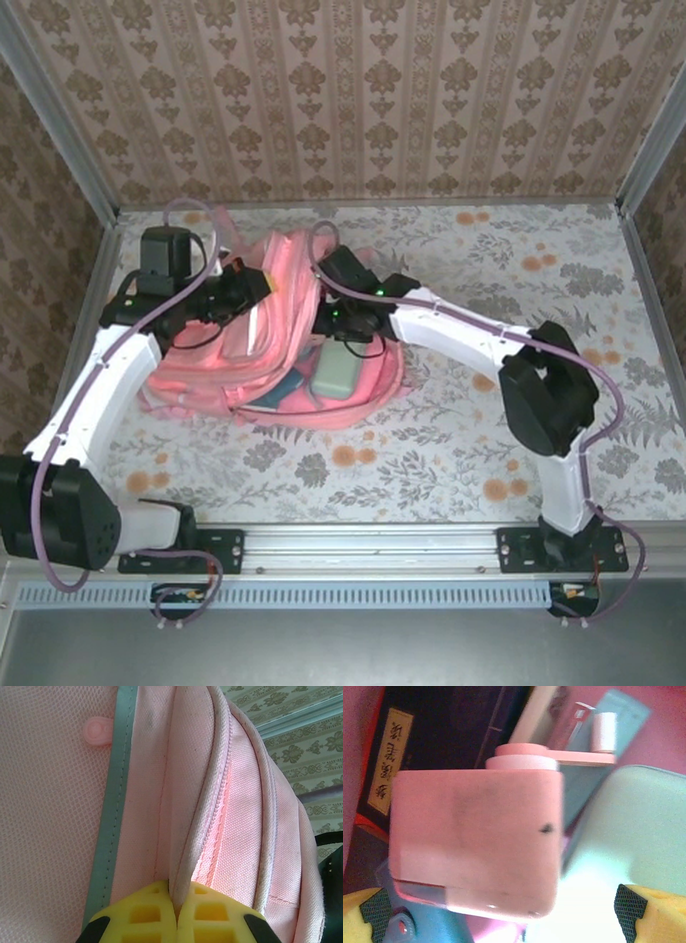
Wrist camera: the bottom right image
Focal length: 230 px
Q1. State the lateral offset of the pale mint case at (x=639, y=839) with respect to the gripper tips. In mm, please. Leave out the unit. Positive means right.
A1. +67

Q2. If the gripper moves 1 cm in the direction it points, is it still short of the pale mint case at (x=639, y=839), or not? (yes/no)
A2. yes

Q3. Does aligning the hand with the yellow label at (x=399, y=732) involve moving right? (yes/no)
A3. no

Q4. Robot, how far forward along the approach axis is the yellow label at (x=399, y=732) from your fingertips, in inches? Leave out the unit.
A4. 5.4

